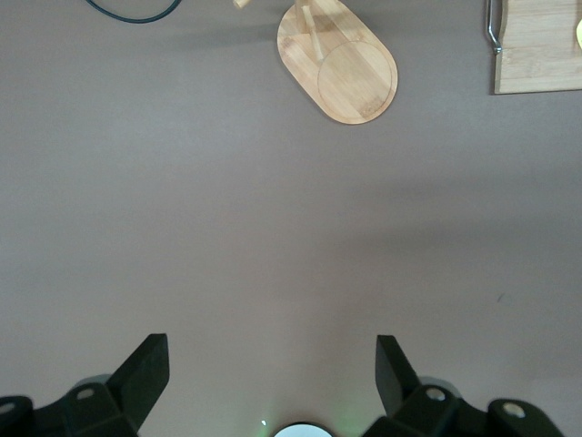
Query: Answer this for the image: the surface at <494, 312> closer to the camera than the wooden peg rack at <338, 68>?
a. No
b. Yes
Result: a
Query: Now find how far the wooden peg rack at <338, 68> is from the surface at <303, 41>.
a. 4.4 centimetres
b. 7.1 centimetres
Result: b
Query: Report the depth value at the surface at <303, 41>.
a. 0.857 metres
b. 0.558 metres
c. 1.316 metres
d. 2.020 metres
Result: b
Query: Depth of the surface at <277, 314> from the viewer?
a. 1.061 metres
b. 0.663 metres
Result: b
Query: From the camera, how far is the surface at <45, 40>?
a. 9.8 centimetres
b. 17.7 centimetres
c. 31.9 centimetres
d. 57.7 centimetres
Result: d
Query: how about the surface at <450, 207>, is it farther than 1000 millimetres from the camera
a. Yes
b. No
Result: b
